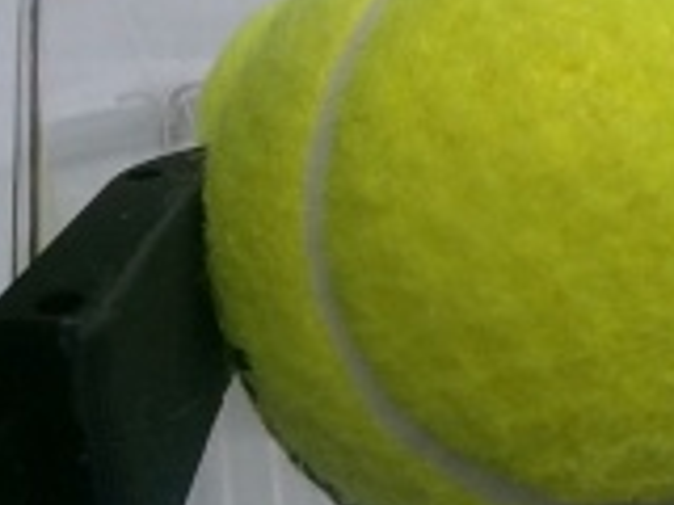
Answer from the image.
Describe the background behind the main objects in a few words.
Pale, whitish and blurry
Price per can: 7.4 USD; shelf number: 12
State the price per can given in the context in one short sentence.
The price per can is 7.4 USD.
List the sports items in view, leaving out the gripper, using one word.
Ball
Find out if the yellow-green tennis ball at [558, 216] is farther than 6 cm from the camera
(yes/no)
yes
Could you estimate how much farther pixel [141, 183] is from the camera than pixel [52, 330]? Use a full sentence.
Pixel [141, 183] sits deeper in the scene than pixel [52, 330], by 2.4 cm.
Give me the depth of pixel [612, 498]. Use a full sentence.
The z-distance from the camera to pixel [612, 498] is 7.6 cm.
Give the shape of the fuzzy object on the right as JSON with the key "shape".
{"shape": "sphere"}
